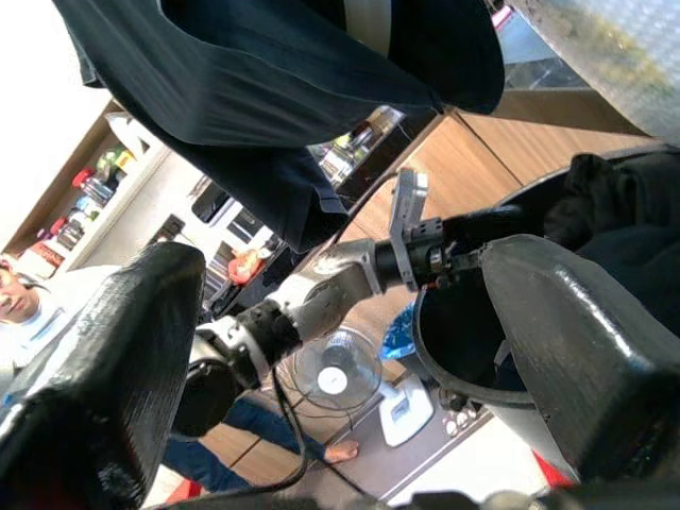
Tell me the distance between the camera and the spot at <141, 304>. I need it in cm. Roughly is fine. 7 centimetres
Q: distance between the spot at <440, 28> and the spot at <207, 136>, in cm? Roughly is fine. 29 centimetres
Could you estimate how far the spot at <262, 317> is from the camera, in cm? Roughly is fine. 35 centimetres
